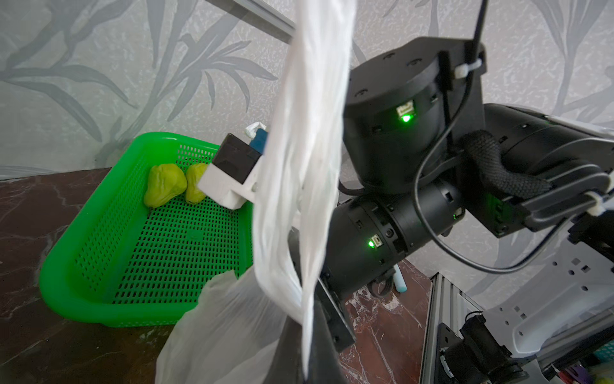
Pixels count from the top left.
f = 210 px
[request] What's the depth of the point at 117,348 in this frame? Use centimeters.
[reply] 26.1 cm
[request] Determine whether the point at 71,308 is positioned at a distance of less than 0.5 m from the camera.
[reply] yes
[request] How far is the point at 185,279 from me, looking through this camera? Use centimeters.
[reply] 35.1 cm
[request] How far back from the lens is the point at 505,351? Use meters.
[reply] 0.352 m
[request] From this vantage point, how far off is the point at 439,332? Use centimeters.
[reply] 50.3 cm
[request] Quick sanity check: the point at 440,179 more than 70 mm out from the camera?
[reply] yes
